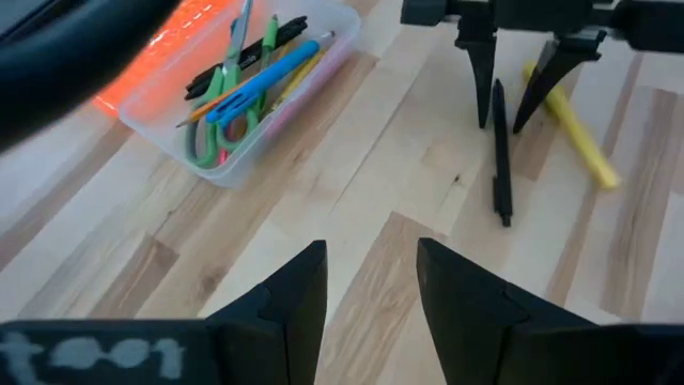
Q1. how far in front of the tool tip is the black pen at <502, 180>, along the approach
Report lengths in cm. A rough figure will do.
A1. About 16 cm.

Q2. What lateral offset do the fingertips have to make up to be aligned with the black pen at <502, 180>? Report lengths in cm. A rough figure will do.
A2. Right by 11 cm.

Q3. Lateral offset direction of the yellow marker at <600, 166> relative to the TCP: left or right?
A3. Right.

Q4. Report the distance the yellow marker at <600, 166> lies ahead of the fingertips along the gripper's heading. Report lengths in cm. A rough figure will do.
A4. About 16 cm.

